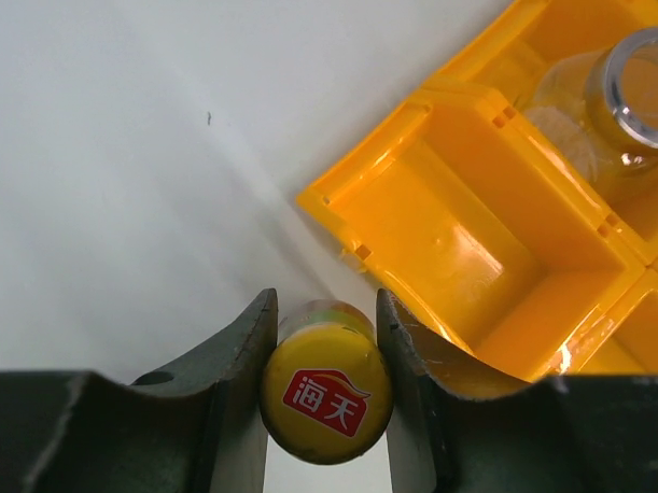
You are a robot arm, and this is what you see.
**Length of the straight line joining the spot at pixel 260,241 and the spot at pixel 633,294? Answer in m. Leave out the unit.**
0.240

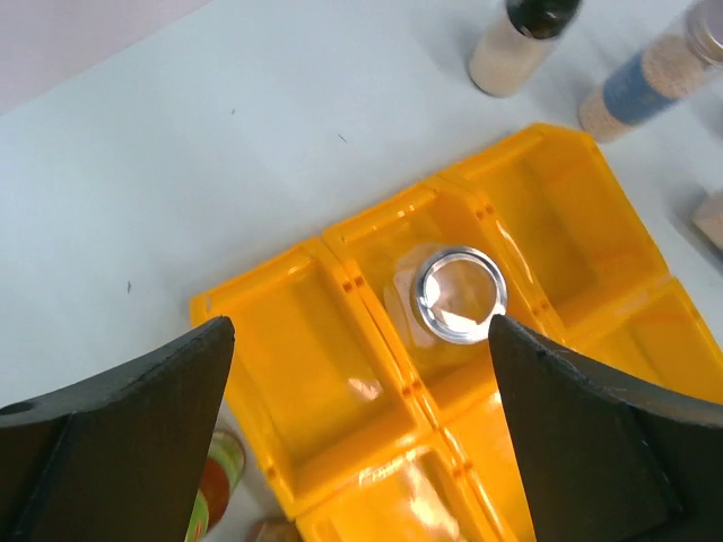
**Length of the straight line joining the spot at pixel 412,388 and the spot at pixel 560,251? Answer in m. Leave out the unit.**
0.221

